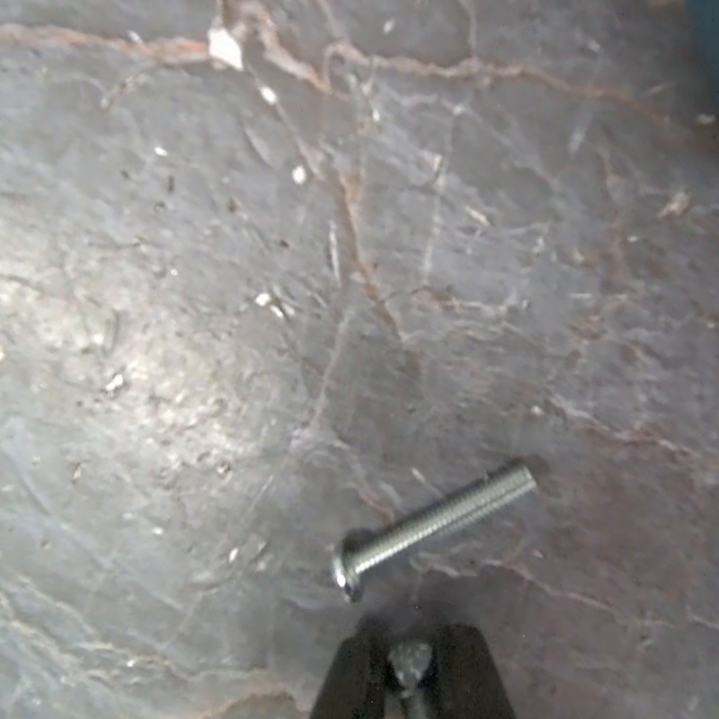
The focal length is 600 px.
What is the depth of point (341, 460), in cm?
9.4
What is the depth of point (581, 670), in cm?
10.2
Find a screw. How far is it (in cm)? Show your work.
Location: (474, 503)
Endpoints: (334, 579), (523, 462)
Span in the image = √((523 - 334)² + (579 - 462)²) = 222 px
Physical span ≈ 3.5 cm
Depth = focal length × physical span / span in the image = 600 × 3.5 / 222 = 9.5 cm
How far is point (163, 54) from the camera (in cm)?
8.2
